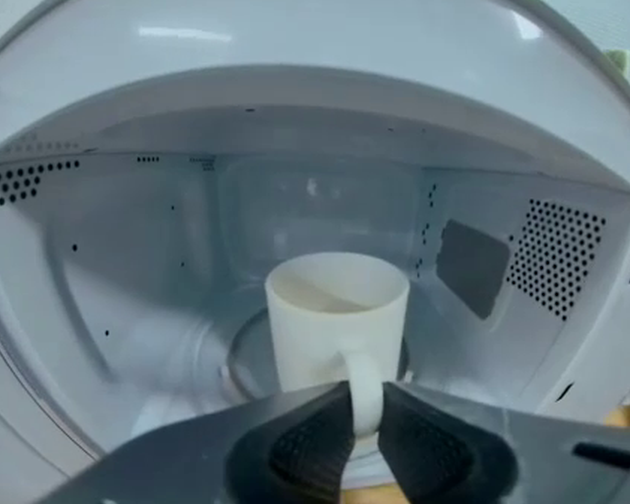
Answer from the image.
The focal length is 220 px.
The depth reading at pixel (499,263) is 13.5 cm.
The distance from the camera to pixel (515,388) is 9.9 cm.
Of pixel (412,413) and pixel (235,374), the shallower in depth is pixel (412,413).
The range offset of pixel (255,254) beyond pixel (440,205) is 9.4 cm.
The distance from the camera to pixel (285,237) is 32.0 cm.
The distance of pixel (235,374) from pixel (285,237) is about 19.0 cm.
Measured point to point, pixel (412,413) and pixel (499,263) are 13.7 cm apart.
